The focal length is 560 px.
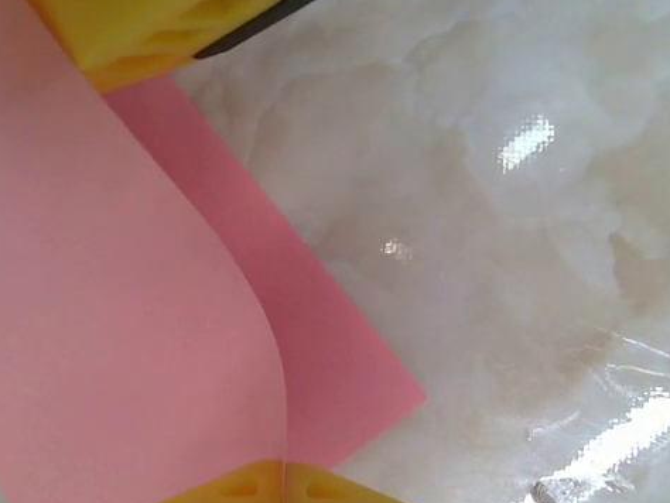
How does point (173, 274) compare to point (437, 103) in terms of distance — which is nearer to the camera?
point (173, 274)

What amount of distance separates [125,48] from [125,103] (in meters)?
0.066

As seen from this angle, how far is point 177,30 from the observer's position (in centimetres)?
7.8

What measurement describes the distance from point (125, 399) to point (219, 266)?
38 millimetres

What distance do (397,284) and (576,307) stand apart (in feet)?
0.134

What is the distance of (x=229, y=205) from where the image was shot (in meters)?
0.136

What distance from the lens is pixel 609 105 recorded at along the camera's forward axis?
0.137m

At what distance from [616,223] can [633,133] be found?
0.021 metres

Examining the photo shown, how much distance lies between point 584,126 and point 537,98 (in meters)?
0.013

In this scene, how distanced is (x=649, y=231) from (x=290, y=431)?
95mm

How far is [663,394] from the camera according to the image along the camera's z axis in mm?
132

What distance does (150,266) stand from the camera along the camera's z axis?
4.63 inches

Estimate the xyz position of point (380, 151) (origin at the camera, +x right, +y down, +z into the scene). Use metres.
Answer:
(0.011, -0.024, 0.137)

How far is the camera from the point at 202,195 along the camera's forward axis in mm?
137

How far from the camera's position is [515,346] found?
0.436ft

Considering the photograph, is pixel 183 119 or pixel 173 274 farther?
pixel 183 119

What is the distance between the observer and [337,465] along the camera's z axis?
0.429 feet

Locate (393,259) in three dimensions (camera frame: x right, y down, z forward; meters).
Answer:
(0.014, 0.002, 0.135)

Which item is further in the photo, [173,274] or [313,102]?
[313,102]

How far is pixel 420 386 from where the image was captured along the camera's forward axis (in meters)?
0.132

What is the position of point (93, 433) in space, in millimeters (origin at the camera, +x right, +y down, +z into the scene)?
(-56, 42, 122)
